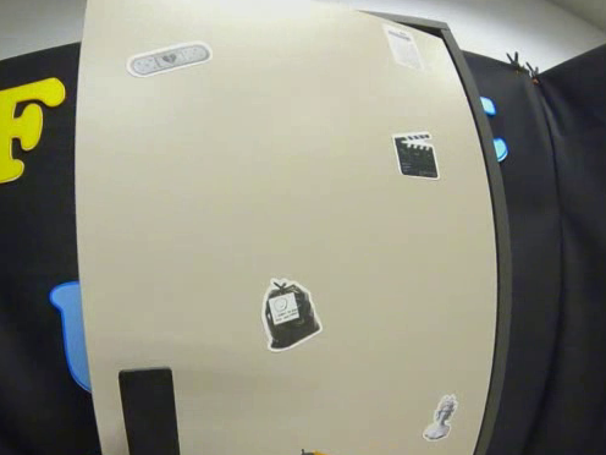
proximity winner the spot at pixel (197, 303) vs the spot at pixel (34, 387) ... the spot at pixel (197, 303)
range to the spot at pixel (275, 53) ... 28 centimeters
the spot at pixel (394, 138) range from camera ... 31 centimeters
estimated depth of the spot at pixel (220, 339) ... 24 centimeters
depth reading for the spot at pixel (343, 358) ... 27 centimeters
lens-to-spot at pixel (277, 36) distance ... 29 centimeters
